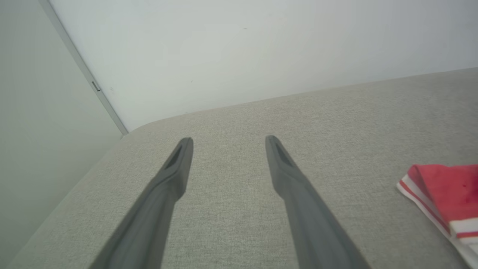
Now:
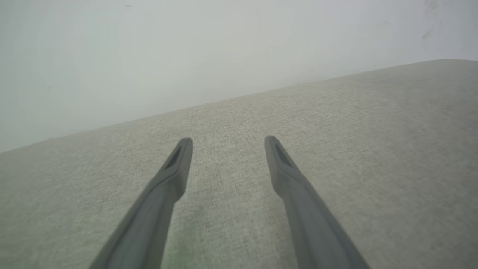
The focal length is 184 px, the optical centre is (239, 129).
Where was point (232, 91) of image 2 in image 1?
[312, 84]
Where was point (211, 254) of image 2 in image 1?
[311, 149]
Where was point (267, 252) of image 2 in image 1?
[334, 150]
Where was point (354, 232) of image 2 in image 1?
[376, 149]
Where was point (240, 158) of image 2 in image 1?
[323, 121]
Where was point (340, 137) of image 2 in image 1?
[385, 115]
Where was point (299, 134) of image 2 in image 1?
[360, 112]
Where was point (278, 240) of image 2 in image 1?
[340, 148]
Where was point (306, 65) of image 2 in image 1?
[382, 63]
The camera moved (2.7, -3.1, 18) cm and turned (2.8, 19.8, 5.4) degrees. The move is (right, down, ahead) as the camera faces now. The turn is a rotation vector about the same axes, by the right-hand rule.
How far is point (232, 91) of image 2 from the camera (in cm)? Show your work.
Same point in image 1: (312, 84)
Lens distortion: small
Without the rotation = (312, 84) rotated by (-2.8, -19.8, -5.4) degrees = (241, 93)
Parallax in x = 241 − 232 = 9 px, too small to triangulate
Estimated depth ≈ 47.5 cm
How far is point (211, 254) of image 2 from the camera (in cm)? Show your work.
Same point in image 1: (311, 149)
Lens distortion: small
Without the rotation = (311, 149) rotated by (-2.8, -19.8, -5.4) degrees = (246, 153)
Parallax in y = 153 − 254 = -101 px
Pixels from centre = 153 − 129 = 24 px
Depth = (focal length × move down − pixels from centre × move ahead) / parallax = (184 × (-3.1) − 24 × 18) / (-101) = (-570.4 − 432) / (-101) = -1002.4 / (-101) = 9.9 cm
